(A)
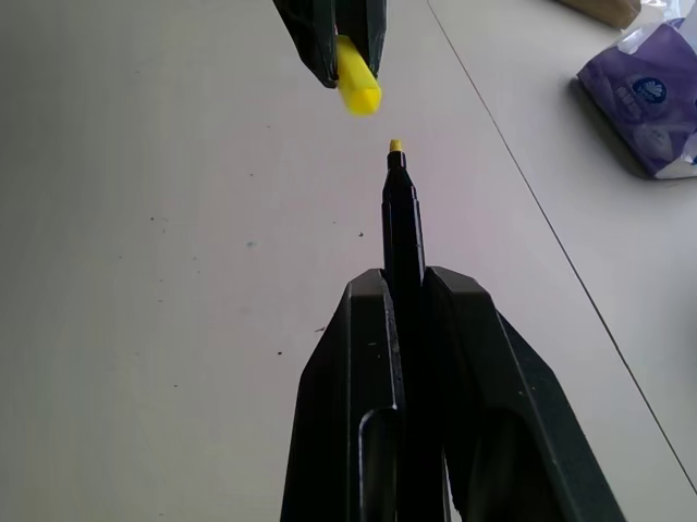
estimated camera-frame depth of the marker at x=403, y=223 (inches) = 4.0
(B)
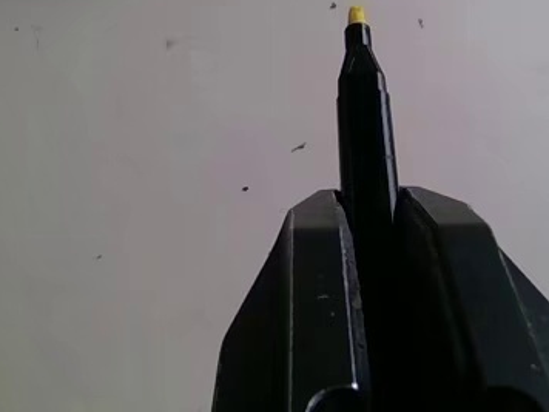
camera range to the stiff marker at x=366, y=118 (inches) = 3.9
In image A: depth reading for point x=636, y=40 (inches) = 13.8
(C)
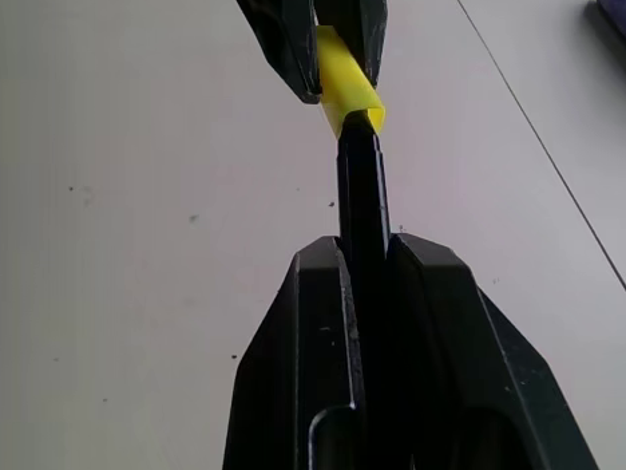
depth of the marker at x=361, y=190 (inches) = 3.9
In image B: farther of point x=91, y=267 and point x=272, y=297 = point x=91, y=267
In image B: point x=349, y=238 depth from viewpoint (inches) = 3.1
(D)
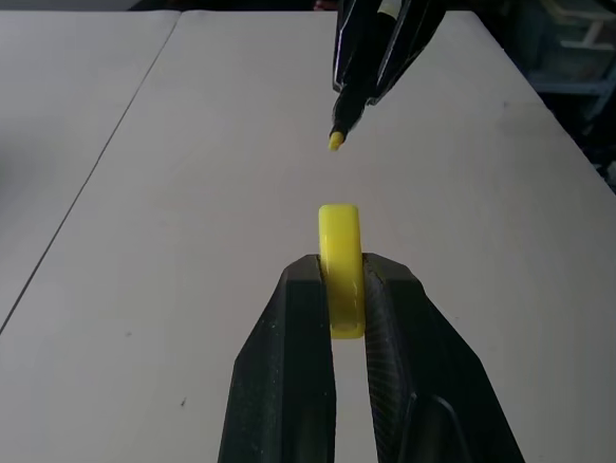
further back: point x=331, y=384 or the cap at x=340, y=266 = cap at x=340, y=266
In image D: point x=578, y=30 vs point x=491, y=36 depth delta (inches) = 20.3
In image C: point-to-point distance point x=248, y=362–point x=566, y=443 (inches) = 1.5
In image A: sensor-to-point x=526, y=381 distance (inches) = 2.4
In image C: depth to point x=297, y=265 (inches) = 3.1
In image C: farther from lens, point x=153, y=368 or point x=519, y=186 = point x=519, y=186
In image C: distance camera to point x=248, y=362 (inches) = 2.6
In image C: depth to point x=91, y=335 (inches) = 7.9
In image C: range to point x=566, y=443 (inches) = 2.3
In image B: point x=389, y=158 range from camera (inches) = 3.7
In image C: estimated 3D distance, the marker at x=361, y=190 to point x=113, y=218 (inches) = 6.4
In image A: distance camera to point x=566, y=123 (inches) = 14.8
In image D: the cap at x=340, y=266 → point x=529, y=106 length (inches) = 13.7
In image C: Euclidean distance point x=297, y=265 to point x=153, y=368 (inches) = 5.6
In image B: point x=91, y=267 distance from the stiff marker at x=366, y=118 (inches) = 4.5
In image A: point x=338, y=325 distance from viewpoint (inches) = 2.9
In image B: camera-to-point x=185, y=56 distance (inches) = 8.7
